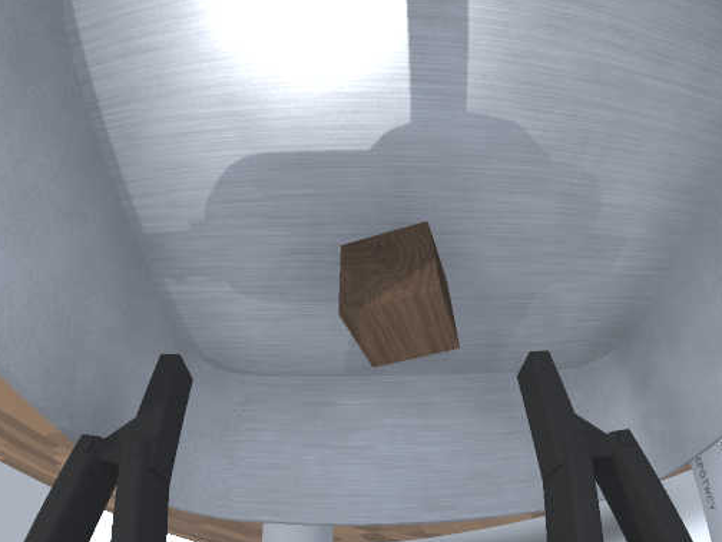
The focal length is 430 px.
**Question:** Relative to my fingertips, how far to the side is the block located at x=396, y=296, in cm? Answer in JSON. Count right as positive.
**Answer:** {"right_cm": 1.2}

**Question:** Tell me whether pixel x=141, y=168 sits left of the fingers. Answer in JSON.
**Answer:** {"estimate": true}

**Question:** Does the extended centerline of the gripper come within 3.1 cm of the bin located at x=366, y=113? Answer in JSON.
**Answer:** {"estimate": false}

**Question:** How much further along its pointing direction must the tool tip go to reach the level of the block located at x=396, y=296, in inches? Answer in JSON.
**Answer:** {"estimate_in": 0.5}

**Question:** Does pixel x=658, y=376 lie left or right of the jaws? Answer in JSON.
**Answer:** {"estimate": "right"}

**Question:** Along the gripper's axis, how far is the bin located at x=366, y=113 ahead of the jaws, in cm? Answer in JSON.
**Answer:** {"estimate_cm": 3.9}

